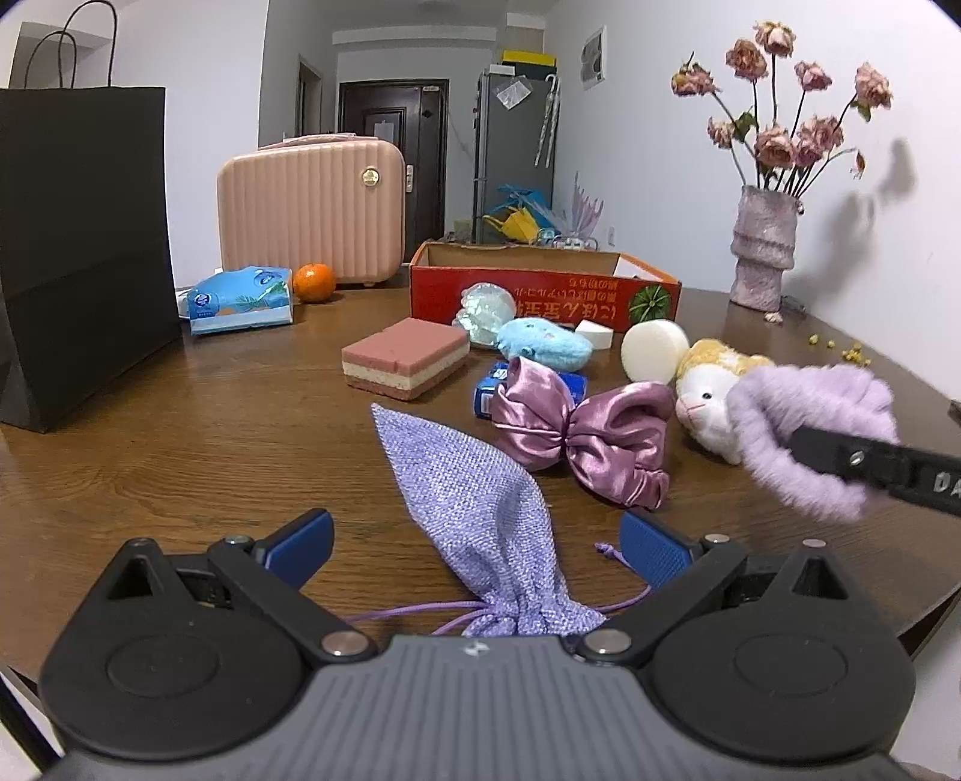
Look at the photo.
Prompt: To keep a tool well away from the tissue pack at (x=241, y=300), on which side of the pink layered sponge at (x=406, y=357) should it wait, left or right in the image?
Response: Right.

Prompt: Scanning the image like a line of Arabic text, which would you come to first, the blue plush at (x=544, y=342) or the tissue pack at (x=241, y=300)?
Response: The blue plush.

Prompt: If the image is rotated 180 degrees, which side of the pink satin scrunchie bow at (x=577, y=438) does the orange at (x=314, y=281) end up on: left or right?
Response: Right.

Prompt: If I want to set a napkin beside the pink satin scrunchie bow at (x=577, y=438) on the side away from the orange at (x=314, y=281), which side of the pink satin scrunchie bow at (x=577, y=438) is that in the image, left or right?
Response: Right.

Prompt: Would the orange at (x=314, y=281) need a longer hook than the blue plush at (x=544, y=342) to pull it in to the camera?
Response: Yes.

